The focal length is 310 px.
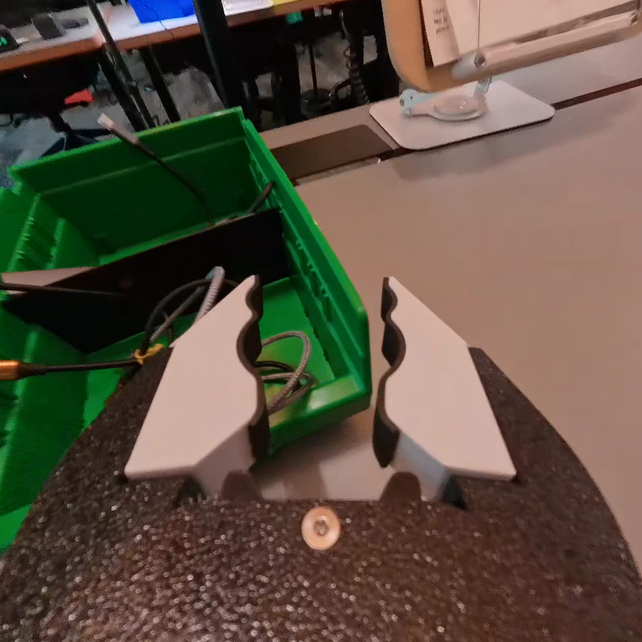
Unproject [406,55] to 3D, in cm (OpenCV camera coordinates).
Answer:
(8.1, -25.1, 28.9)

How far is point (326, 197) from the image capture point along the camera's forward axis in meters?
0.371

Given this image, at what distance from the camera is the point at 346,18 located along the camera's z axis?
1272 millimetres

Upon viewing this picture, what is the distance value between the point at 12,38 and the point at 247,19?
0.812 m

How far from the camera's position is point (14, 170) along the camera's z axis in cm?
27.2

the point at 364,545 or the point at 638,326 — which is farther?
the point at 638,326

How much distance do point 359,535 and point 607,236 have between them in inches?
14.49

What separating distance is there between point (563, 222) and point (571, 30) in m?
0.196

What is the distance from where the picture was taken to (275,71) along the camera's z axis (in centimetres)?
160.2

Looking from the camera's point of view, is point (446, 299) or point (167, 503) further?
point (446, 299)

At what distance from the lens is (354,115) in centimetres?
49.5

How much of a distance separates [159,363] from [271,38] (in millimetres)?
1692

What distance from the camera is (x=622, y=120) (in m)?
0.397

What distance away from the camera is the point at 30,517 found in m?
0.056

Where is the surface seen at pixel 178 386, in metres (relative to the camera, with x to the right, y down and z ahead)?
(-0.036, 0.017, 0.081)

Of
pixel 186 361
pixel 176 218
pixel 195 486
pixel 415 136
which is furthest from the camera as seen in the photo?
pixel 415 136

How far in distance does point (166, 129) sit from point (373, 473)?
13.41 inches

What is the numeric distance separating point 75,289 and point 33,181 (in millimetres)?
154

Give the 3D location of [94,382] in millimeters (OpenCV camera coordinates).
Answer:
(-183, 49, 257)

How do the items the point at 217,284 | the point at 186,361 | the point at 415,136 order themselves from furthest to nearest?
the point at 415,136, the point at 217,284, the point at 186,361

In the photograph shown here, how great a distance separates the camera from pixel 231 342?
0.094 m

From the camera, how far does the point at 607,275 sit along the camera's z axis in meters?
0.260

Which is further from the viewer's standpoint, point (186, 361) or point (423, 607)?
point (186, 361)
